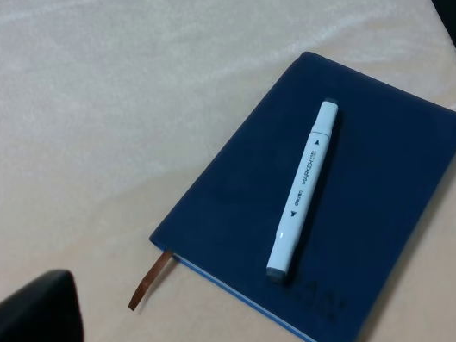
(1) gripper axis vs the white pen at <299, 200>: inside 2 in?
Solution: Nope.
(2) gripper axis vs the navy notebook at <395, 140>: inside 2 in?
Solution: Nope.
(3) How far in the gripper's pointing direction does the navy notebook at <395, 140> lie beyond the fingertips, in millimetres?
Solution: Approx. 273 mm.
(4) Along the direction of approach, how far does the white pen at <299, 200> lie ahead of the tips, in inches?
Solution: Approx. 8.6 in.
